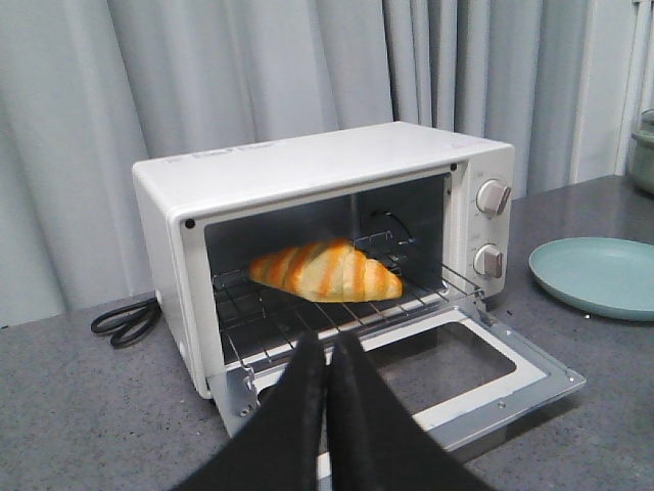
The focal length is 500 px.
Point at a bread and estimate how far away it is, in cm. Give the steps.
Position in the image: (319, 271)
Endpoints: (248, 270), (387, 270)
Span in pixels = 387 − 248 = 139 px
True span ≈ 14.3 cm
Distance = focal length × true span / span in pixels = 500 × 14.3 / 139 = 51.4 cm
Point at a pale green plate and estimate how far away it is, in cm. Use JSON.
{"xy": [598, 275], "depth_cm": 65.2}
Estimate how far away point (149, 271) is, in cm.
68.8
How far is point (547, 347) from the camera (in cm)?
53.1
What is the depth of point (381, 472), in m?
0.063
